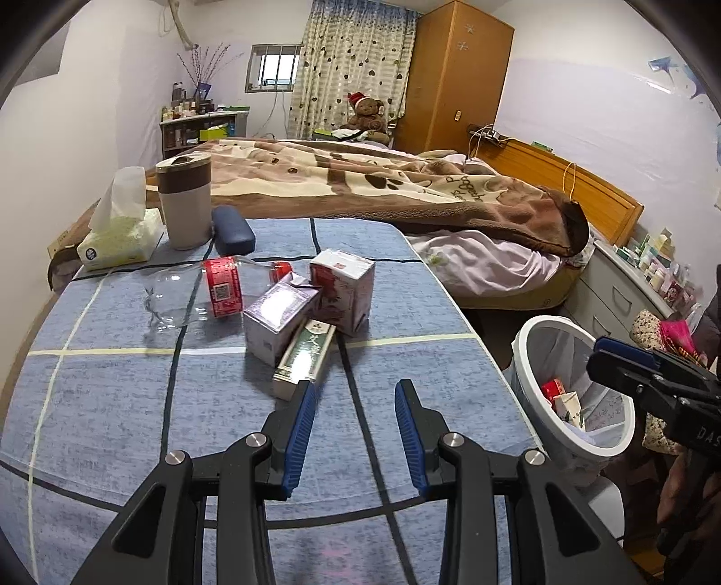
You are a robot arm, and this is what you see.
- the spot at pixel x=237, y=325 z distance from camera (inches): 10.3
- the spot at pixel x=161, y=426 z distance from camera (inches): 6.6
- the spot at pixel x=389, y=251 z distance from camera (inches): 16.7
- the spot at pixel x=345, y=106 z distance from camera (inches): 80.9
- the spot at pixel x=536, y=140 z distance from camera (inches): 50.3
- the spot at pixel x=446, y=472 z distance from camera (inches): 2.6
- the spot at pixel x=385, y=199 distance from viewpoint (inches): 30.6
